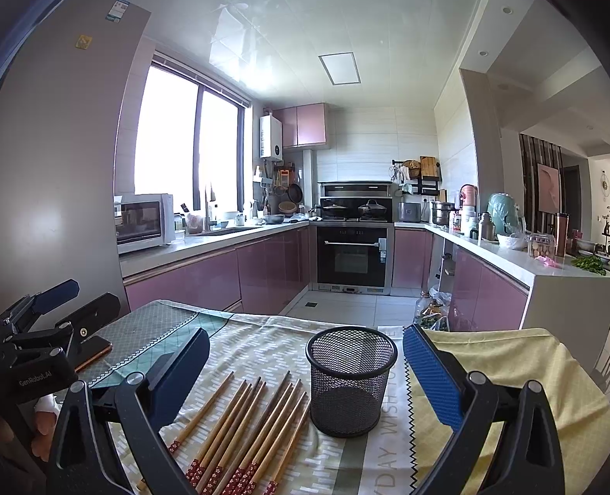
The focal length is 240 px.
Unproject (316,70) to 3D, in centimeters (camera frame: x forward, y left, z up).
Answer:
(186.3, -10.9, 173.6)

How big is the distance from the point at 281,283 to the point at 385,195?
5.676 ft

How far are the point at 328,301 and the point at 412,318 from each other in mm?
893

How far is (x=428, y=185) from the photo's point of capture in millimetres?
2671

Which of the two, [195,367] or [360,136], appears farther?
[360,136]

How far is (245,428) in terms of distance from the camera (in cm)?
20.6

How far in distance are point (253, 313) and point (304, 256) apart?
4.058 feet

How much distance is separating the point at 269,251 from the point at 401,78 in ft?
7.183

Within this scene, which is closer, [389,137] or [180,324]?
[180,324]

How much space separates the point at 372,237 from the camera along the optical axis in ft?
8.121

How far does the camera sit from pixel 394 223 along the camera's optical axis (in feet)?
7.789

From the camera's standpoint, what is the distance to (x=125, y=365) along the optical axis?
0.283m

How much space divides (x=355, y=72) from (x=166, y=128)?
5.877ft

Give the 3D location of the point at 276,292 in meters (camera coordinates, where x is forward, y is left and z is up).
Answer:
(1.915, 0.236, -0.363)

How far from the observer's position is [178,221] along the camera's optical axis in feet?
5.111

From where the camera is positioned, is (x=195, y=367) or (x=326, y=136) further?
(x=326, y=136)

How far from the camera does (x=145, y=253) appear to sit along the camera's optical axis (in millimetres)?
847

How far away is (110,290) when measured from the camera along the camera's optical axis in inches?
20.13

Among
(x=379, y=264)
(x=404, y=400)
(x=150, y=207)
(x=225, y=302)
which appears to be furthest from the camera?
(x=379, y=264)

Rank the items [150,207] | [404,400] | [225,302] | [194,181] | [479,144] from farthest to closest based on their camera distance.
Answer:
[194,181] → [479,144] → [225,302] → [150,207] → [404,400]

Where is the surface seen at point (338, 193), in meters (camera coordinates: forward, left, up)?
(2.993, -0.429, 0.689)

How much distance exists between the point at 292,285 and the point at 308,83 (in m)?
2.161

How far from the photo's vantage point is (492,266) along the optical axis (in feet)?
2.438
